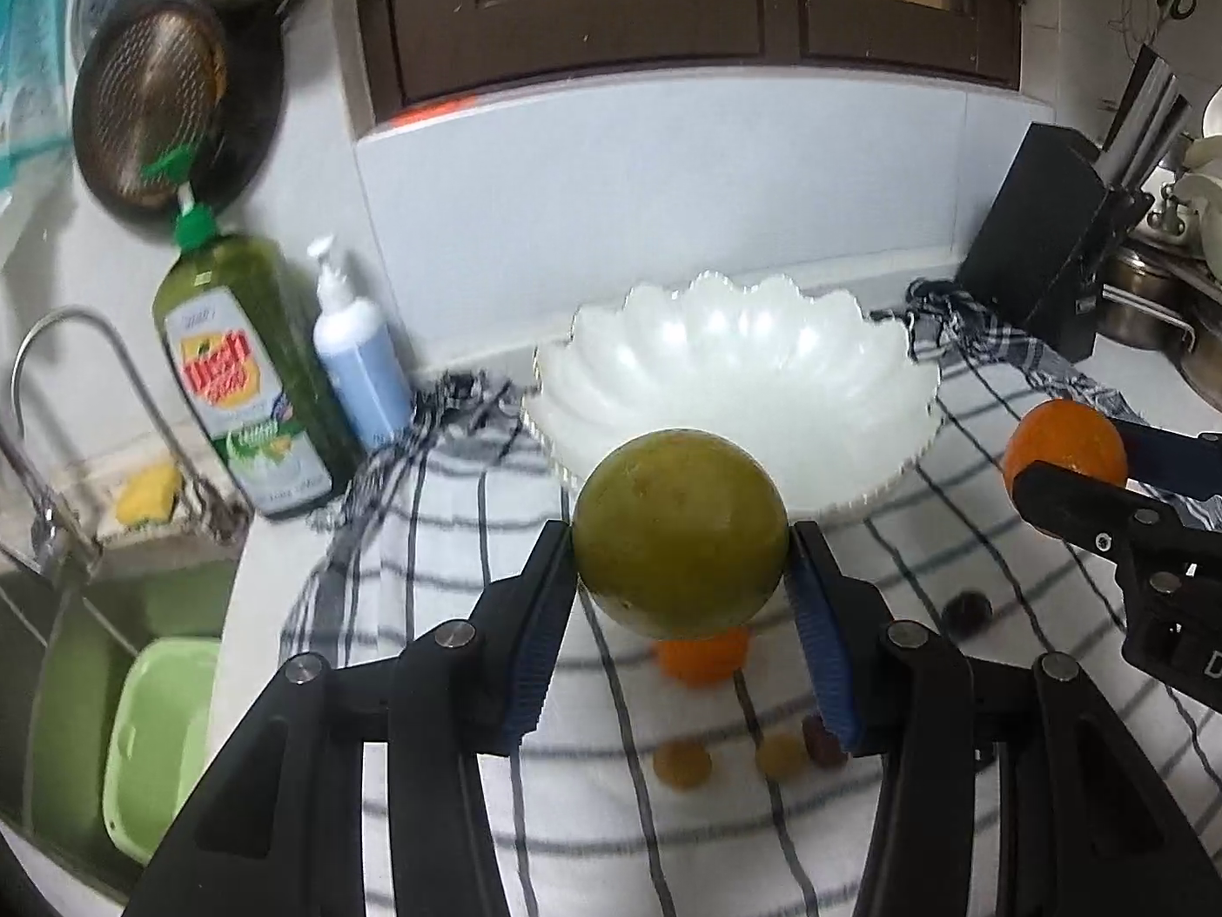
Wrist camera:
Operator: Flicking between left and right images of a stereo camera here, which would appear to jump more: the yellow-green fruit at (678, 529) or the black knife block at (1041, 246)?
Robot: the yellow-green fruit
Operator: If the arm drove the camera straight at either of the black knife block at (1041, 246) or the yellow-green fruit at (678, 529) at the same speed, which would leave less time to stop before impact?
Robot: the yellow-green fruit
